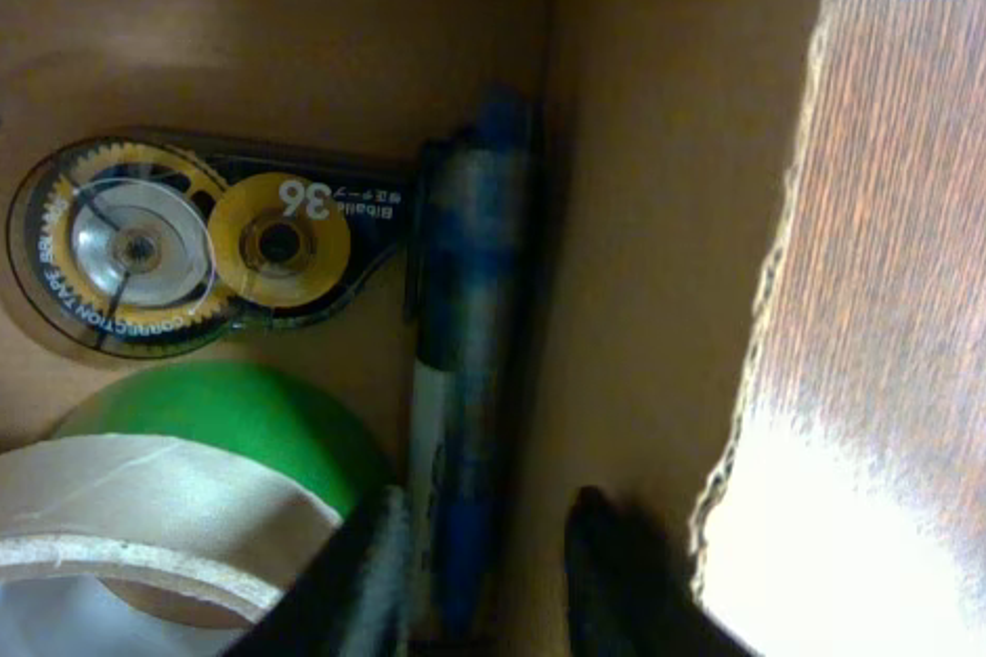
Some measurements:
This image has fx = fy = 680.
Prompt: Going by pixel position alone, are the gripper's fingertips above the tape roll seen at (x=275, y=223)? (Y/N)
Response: N

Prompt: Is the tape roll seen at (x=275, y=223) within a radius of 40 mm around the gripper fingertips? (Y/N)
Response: N

